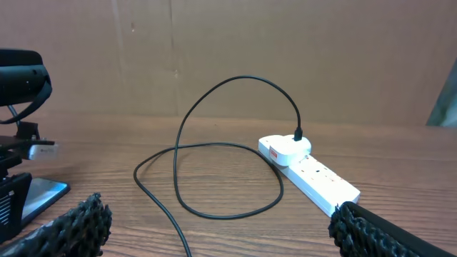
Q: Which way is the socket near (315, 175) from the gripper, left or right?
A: Right, no doubt.
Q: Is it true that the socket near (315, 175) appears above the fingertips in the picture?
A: Yes.
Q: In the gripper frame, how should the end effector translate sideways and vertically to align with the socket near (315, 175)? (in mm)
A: It's 141mm to the right and 153mm down in the gripper's frame.
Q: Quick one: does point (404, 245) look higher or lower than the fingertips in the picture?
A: In the picture, point (404, 245) appears lower than the fingertips.
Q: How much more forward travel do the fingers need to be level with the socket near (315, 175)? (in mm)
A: The socket near (315, 175) is 236mm ahead.
